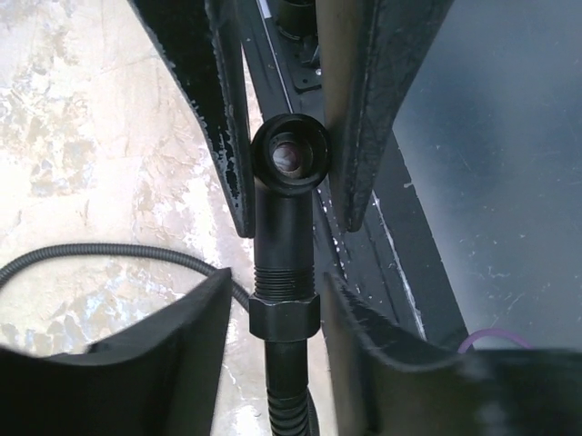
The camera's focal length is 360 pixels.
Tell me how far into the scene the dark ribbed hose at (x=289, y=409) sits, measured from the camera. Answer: 11.8 cm.
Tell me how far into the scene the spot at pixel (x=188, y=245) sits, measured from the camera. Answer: 40.9 cm.
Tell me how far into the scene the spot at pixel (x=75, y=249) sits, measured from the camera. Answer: 40.4 cm.
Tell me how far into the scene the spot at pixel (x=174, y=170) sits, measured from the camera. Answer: 43.4 cm.
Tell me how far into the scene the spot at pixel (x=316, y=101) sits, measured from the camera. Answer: 45.7 cm.
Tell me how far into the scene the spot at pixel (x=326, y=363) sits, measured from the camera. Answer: 37.6 cm.
